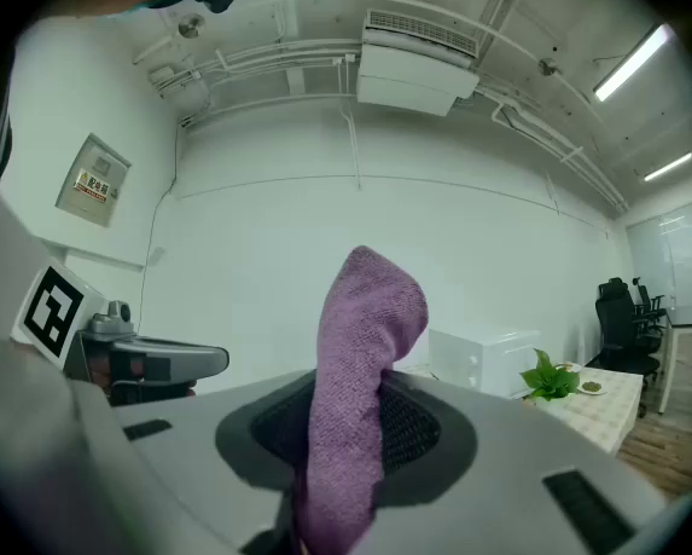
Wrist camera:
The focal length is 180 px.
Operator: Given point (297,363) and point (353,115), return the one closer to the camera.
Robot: Point (297,363).
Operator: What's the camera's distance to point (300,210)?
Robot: 1.27 m.
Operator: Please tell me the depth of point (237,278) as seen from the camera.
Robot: 1.17 m.
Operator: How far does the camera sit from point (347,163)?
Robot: 1.34 m.
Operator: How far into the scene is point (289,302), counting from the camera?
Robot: 1.16 m.
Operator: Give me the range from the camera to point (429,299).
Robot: 1.21 m.
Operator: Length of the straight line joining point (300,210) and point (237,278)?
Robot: 0.66 m.
